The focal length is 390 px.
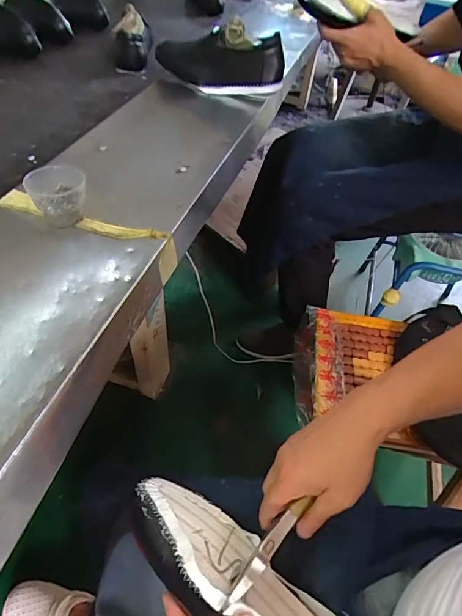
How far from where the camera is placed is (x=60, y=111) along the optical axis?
74.2 centimetres

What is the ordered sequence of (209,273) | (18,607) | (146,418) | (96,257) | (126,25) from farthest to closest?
(209,273)
(146,418)
(126,25)
(18,607)
(96,257)

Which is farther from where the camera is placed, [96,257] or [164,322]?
[164,322]

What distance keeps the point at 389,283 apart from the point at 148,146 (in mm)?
858

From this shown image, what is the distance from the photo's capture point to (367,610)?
34.4 cm

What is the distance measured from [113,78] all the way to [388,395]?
2.811 ft

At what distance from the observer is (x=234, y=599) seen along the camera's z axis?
1.020ft

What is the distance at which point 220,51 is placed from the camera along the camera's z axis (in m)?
0.713

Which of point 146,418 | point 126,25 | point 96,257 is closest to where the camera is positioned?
point 96,257

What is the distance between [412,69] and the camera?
691 millimetres

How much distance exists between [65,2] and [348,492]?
51.97 inches

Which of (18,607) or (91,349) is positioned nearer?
(91,349)

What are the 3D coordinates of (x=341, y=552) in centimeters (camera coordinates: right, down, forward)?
(10.8, 23.9, 38.1)

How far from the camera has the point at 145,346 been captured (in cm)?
83.9

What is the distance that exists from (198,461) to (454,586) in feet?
2.585

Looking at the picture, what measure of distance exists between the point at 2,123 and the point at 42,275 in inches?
18.27

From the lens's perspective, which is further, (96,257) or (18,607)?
(18,607)

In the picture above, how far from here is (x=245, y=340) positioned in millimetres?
1137

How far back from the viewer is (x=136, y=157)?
0.565 metres

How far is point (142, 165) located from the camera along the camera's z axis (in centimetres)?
56.4

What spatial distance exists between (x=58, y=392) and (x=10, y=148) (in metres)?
0.535

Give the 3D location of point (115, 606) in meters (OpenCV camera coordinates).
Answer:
(-0.115, 0.298, 0.390)

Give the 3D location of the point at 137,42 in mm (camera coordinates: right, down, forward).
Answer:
(-203, -574, 846)
